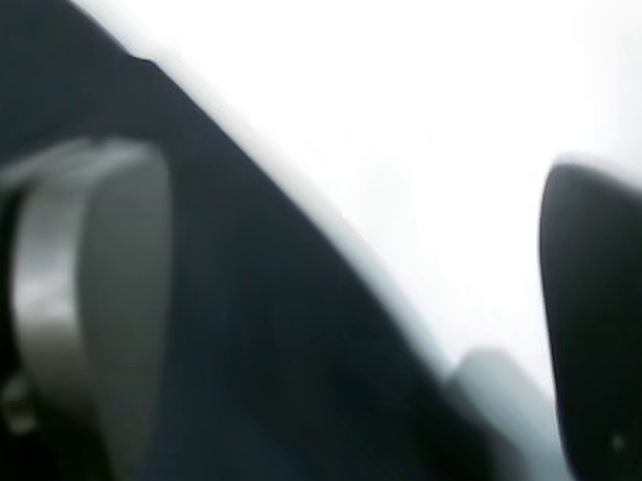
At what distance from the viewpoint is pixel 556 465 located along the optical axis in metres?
0.181

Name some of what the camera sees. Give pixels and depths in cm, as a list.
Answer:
- shirt (257,405): 20.0 cm

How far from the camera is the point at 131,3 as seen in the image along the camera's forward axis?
271 millimetres

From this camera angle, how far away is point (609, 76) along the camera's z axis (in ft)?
0.657

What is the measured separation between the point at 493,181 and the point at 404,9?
5.9cm

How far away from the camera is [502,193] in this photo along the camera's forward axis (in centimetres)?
20.7

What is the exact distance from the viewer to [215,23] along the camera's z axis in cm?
25.7

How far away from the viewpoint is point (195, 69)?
256mm

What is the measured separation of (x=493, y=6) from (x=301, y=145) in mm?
66

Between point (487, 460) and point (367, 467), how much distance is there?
2.9 centimetres

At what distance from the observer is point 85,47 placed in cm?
26.7

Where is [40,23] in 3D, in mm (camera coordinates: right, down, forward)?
(-95, -74, 274)

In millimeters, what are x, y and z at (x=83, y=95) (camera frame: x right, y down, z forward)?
(-77, -47, 260)

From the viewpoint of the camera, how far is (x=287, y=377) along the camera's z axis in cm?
19.9
